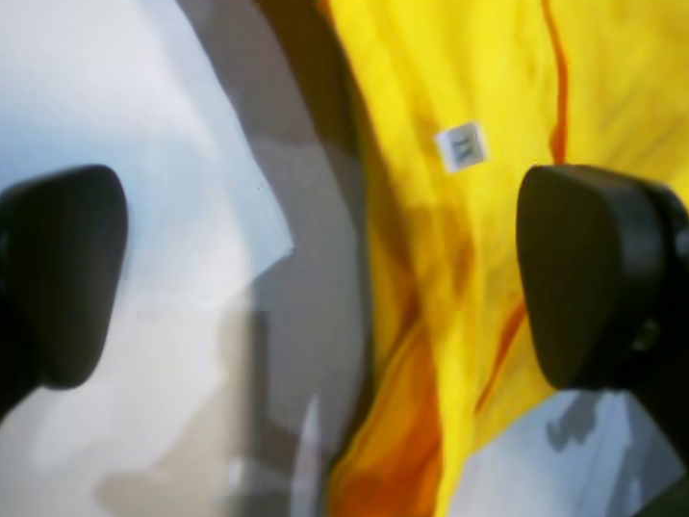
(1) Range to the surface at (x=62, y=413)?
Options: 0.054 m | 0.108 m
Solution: 0.108 m
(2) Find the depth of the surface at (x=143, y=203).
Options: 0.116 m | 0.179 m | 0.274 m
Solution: 0.116 m
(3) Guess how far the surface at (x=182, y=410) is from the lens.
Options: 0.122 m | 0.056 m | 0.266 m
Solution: 0.122 m
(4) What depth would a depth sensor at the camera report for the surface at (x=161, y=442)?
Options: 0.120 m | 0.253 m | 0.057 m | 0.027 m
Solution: 0.120 m
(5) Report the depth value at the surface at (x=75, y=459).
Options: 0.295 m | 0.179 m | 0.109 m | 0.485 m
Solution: 0.109 m
